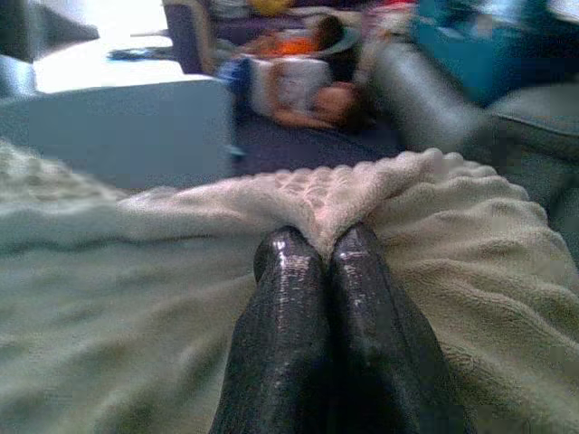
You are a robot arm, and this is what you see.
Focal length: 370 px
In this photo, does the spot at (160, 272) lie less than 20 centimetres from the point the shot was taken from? Yes.
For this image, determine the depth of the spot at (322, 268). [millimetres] 78 millimetres.
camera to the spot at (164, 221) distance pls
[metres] 0.114 metres.
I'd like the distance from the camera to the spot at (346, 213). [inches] 4.0 inches.
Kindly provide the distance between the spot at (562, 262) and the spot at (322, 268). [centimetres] 7.5 centimetres.
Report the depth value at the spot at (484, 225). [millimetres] 124 millimetres.
